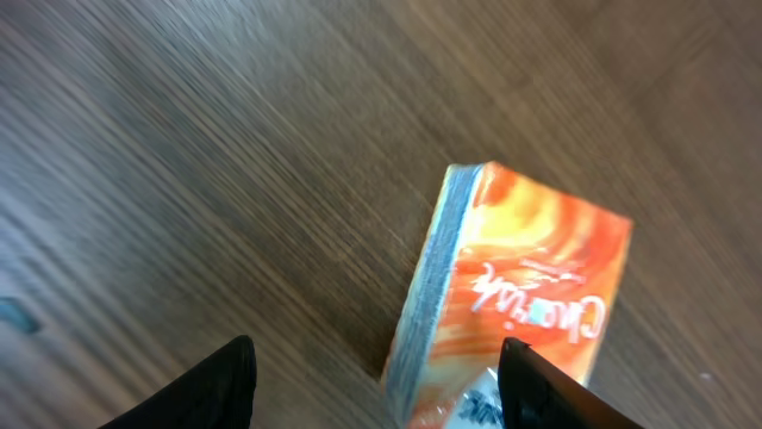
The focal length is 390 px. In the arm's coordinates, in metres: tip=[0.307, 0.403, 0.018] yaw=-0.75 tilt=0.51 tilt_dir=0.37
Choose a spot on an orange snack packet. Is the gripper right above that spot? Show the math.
Orange snack packet: at (525, 255)
Going straight down, the gripper lands at: (357, 327)
Error right in the image ≈ 0.037 m
Error up in the image ≈ 0.025 m
Image right, in the arm's axes = (cos(yaw), sin(yaw)) = (cos(-0.75), sin(-0.75)) = (0.732, -0.682)
Image up, in the arm's axes = (-sin(yaw), cos(yaw)) = (0.682, 0.732)
Move = error right × image right + error up × image up = 0.037 × (0.732, -0.682) + 0.025 × (0.682, 0.732) = (0.044, -0.007) m
Target = tip + move = (0.307, 0.403) + (0.044, -0.007) = (0.351, 0.396) m
Distance to move = √(0.044² + (-0.007)²) = 0.045 m
Lined up (within 0.02 m)? 0.045 ≥ 0.02, so no
